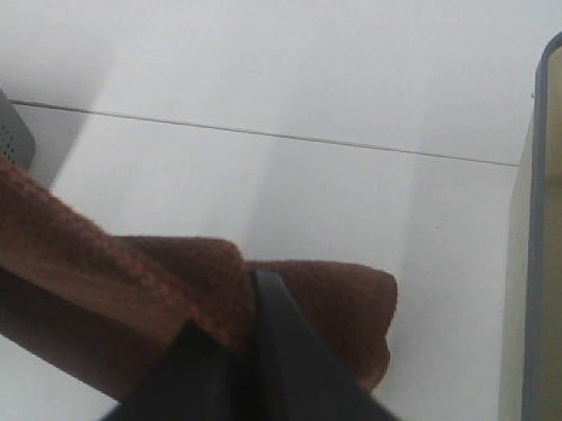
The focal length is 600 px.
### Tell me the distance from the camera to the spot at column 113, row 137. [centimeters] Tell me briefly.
About 72.1 centimetres.

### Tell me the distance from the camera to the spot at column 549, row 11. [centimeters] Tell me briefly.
About 74.6 centimetres.

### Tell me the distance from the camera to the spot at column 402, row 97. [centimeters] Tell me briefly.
About 70.7 centimetres.

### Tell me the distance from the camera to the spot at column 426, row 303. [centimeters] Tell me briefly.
About 58.8 centimetres.

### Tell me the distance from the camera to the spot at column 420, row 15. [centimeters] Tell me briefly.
About 76.5 centimetres.

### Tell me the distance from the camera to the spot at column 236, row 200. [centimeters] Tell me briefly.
About 66.1 centimetres.

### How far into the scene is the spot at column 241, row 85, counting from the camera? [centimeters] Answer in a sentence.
The depth is 74.0 centimetres.

